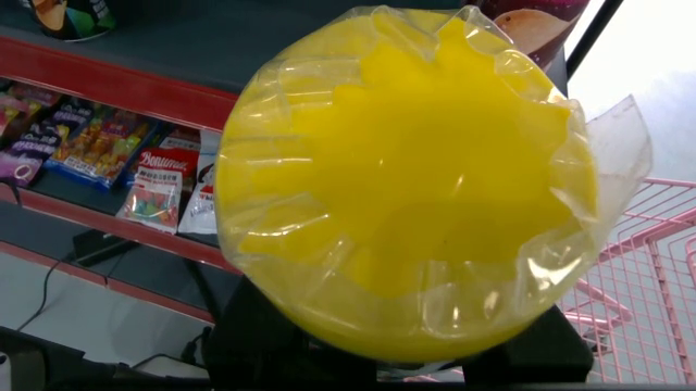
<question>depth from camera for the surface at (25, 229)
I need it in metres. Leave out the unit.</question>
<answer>1.099</answer>
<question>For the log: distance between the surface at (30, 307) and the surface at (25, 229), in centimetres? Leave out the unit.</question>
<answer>23.9</answer>
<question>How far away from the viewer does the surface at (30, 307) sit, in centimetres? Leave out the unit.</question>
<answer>107.0</answer>
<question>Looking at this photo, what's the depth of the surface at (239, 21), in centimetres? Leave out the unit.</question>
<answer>36.1</answer>
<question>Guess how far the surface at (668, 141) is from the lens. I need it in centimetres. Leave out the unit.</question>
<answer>166.8</answer>
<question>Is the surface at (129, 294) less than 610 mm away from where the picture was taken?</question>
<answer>no</answer>
